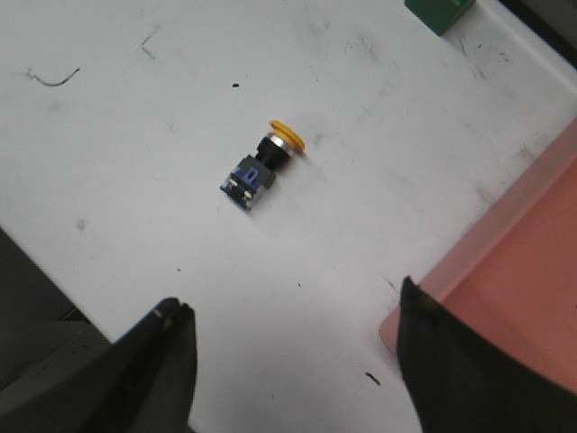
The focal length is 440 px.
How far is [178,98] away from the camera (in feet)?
1.340

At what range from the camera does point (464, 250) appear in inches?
13.83

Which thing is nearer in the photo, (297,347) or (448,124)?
(297,347)

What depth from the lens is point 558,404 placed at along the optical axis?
0.065m

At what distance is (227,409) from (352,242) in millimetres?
175

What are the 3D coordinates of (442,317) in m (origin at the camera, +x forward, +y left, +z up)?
(0.095, -0.033, -0.024)

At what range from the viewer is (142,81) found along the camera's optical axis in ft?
1.342

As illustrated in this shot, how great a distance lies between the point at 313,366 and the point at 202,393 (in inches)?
3.73

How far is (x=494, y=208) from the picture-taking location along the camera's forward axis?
15.01 inches

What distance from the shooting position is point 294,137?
0.367 m

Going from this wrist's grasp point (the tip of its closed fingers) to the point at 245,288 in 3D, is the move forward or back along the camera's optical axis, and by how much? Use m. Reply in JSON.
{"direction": "forward", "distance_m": 0.269}

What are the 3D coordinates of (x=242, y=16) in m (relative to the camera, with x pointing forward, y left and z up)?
(0.422, 0.041, 0.179)

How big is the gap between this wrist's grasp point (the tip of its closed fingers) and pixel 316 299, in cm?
27.4

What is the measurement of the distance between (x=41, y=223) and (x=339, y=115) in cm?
28.0

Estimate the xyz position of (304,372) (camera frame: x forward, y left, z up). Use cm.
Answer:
(37.6, -1.6, -14.0)

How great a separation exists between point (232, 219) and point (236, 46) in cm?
16.3

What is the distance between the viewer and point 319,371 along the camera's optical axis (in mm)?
376

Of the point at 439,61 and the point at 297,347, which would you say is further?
the point at 439,61

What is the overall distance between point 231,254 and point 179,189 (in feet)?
0.243

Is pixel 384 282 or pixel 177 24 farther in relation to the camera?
pixel 177 24

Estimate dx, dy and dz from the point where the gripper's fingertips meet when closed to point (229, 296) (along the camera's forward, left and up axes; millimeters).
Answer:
(267, 52, -46)

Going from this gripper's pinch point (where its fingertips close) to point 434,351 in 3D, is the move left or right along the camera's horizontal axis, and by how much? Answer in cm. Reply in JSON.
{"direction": "right", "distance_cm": 2.7}

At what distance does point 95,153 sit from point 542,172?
37.2cm

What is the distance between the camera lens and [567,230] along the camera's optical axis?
15.50 inches

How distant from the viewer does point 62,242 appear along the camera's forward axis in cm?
38.5
